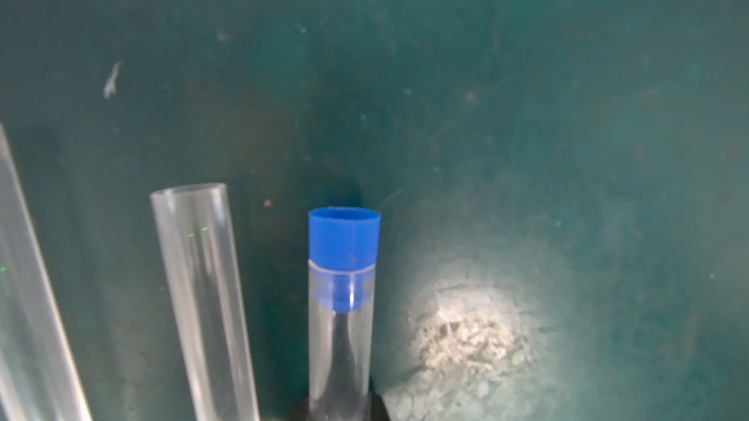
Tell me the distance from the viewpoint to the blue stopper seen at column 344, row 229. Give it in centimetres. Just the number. 7
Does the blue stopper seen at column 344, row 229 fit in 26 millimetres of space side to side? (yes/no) yes
